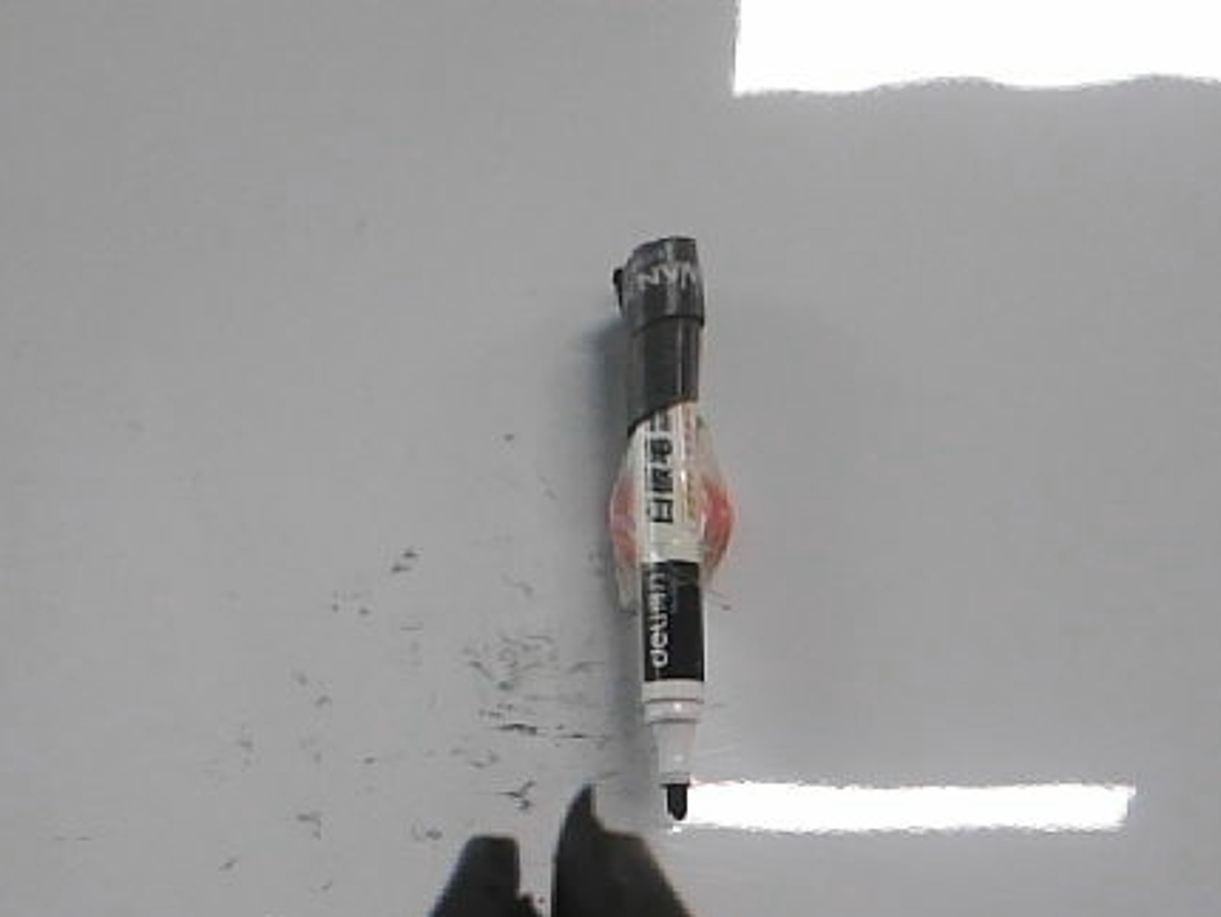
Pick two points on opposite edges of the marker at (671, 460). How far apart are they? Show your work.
Actual span ≈ 13.5 cm
Endpoints: (671, 239), (671, 816)
Span in pixels = 816 − 239 = 577 px
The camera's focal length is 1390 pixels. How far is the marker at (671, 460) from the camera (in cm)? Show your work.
Depth = focal length × actual span / span in pixels = 1390 × 13.5 / 577 = 32.5 cm
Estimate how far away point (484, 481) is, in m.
0.35
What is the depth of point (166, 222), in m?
0.36
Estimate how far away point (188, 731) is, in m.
0.34
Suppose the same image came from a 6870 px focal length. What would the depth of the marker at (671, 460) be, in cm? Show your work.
Depth = focal length × actual span / span in pixels = 6870 × 13.5 / 577 = 160.7 cm
